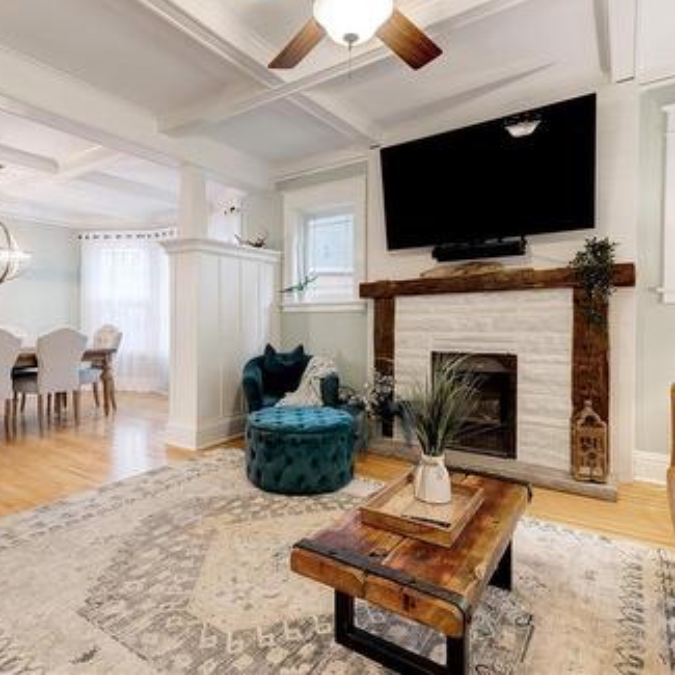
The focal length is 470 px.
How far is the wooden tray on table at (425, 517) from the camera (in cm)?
151.6
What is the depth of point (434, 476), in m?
1.60
